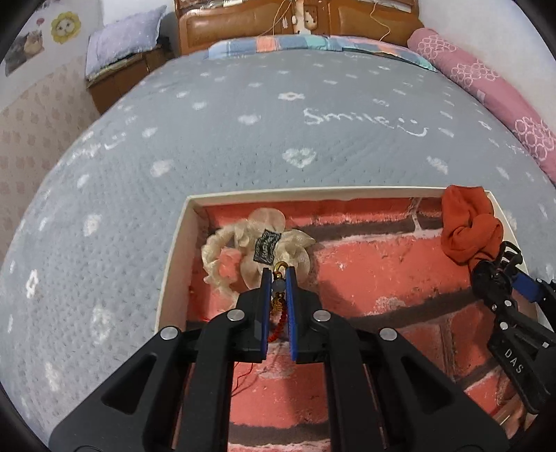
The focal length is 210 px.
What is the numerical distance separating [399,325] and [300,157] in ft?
0.675

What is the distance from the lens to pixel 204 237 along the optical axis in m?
0.177

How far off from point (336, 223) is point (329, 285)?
58 mm

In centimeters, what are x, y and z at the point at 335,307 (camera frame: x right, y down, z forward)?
(4.1, 6.1, 14.1)

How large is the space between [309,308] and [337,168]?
18.6cm

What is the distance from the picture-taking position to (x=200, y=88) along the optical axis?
0.482 metres

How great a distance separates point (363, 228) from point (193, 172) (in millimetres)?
204

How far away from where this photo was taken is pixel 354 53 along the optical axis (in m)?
0.785

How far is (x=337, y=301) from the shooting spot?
0.144m

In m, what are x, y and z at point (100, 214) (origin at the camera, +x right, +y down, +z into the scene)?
(-0.238, -0.010, 0.215)

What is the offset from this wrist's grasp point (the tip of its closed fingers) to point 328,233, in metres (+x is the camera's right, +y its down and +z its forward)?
(0.043, -0.025, 0.048)

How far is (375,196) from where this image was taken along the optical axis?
171mm

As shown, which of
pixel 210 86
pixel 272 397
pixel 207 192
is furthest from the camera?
pixel 210 86

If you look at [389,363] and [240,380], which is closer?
[389,363]

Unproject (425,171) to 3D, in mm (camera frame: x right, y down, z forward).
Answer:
(194, -66, 228)

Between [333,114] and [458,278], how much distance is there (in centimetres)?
30.4

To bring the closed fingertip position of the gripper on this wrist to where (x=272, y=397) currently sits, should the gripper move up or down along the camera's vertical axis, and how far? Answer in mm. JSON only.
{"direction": "down", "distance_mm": 80}

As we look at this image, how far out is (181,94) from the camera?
470mm

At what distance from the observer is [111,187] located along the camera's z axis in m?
0.245

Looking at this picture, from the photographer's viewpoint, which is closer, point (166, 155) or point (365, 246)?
point (365, 246)

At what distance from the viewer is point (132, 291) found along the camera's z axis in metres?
0.154

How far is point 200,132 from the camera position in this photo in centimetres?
31.2

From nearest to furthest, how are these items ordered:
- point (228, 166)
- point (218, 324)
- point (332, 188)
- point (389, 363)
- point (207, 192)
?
point (389, 363) < point (218, 324) < point (332, 188) < point (207, 192) < point (228, 166)

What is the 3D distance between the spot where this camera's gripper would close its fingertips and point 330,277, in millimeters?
48

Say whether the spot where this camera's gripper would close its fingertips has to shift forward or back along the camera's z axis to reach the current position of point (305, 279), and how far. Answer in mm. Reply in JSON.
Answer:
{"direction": "forward", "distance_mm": 23}

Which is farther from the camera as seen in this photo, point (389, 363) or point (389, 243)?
point (389, 243)

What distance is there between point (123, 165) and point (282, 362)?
1.148 feet
